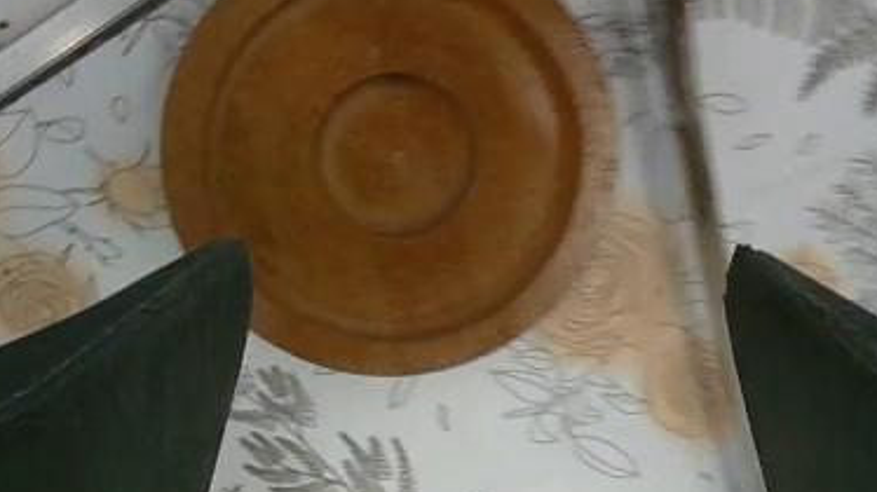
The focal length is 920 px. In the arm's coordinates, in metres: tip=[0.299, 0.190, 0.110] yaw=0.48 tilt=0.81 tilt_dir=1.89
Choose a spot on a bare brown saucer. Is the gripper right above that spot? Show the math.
Bare brown saucer: at (388, 146)
Where the gripper would land: (440, 206)
Offset right in the image ≈ -0.014 m
Offset up in the image ≈ 0.015 m
Image right, in the arm's axes = (cos(yaw), sin(yaw)) = (cos(0.48), sin(0.48)) = (0.887, 0.462)
Image up, in the arm's axes = (-sin(yaw), cos(yaw)) = (-0.462, 0.887)
Move = offset right * image right + offset up * image up = -0.014 * (0.887, 0.462) + 0.015 * (-0.462, 0.887) = (-0.019, 0.007) m
New position = tip + move = (0.299, 0.190) + (-0.019, 0.007) = (0.280, 0.197) m
Distance to move = sqrt((-0.019)^2 + 0.007^2) = 0.02025 m
Lined up (within 0.02 m)? 0.02025 >= 0.02, so no
